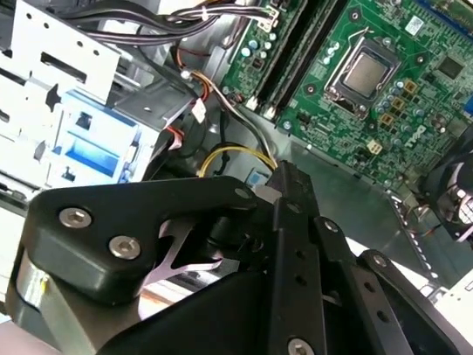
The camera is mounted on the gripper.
<question>Would the CPU socket mostly fit inside a crop of the image's right half?
[a] no
[b] yes</question>
<answer>[b] yes</answer>
<question>If a marble started at the green motherboard at 379,82 and rolled straight toward the right edge of the photo, would it cross the photo's centre line?
[a] no
[b] yes</question>
<answer>[a] no</answer>
